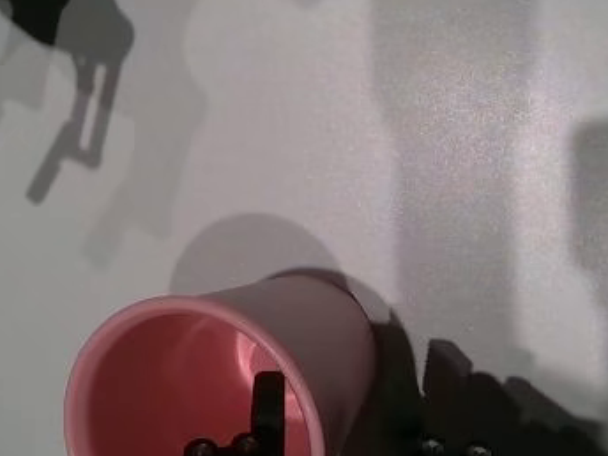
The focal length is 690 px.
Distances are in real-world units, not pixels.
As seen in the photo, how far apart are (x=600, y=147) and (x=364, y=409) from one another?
110 mm

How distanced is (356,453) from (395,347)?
0.129 ft

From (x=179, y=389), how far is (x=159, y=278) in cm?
6.3

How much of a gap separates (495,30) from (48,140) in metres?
0.17

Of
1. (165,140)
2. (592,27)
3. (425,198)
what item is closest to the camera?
(592,27)

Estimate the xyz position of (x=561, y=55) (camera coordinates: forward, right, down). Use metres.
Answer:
(0.200, 0.075, -0.050)

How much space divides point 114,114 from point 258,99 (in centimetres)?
5.9

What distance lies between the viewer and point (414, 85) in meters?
0.21

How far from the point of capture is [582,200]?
0.20 metres

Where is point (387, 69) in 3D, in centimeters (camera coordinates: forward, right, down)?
(21.8, 2.7, -5.0)

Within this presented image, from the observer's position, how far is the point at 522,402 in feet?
0.70

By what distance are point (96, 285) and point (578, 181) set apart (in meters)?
0.17

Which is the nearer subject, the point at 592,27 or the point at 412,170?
the point at 592,27

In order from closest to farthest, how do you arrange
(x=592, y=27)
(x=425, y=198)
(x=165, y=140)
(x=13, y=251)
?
(x=592, y=27), (x=425, y=198), (x=165, y=140), (x=13, y=251)

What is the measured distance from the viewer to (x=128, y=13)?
0.814 ft

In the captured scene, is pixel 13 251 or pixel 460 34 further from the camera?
pixel 13 251

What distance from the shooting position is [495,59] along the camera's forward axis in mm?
206

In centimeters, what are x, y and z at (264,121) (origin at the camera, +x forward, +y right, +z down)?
(23.4, -1.3, -3.6)

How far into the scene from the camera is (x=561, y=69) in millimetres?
200

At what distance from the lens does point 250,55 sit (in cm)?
23.3

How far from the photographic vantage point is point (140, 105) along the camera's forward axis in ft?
0.82

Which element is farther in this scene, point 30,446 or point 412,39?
point 30,446

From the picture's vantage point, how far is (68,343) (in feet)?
0.89
